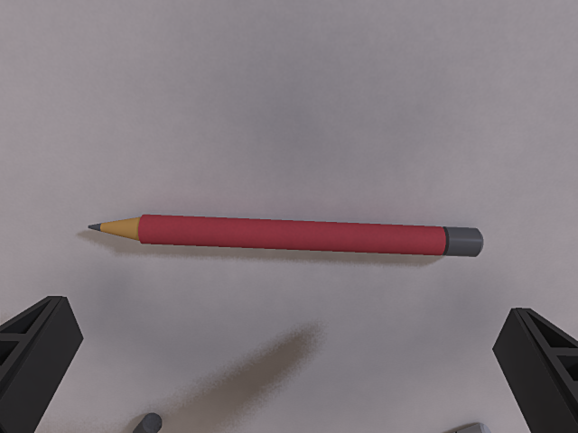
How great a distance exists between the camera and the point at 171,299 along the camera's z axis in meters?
0.138

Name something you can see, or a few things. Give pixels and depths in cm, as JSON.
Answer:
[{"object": "pen", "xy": [297, 234], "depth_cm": 11.2}]

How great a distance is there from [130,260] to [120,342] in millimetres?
42

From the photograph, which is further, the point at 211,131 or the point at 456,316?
the point at 456,316

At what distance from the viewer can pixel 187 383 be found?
16.6cm

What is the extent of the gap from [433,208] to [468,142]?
21mm

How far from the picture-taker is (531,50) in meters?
0.091

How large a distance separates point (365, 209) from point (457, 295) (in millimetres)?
48

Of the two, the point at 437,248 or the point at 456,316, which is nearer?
the point at 437,248

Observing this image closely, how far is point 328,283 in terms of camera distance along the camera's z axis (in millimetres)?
133

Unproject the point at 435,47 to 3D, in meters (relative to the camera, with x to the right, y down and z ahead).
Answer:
(0.032, -0.037, 0.090)

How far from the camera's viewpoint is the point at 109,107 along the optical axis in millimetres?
99

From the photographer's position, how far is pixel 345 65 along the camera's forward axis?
0.093 m

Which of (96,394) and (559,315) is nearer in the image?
(559,315)

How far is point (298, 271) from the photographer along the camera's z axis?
13.0 centimetres

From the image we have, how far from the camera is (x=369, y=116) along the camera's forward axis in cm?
10.0

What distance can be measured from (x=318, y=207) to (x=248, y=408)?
0.352ft

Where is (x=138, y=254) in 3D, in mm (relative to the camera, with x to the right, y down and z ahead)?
(-46, 12, 126)
